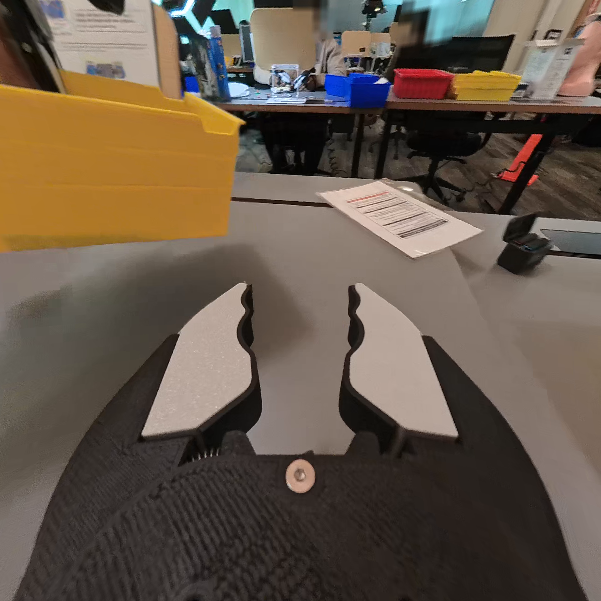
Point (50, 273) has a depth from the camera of 37.4 cm.
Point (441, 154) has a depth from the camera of 187.0 cm.
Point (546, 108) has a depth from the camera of 128.4 cm.
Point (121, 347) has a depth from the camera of 28.4 cm.
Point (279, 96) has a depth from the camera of 162.0 cm.
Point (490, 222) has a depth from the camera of 63.2 cm.
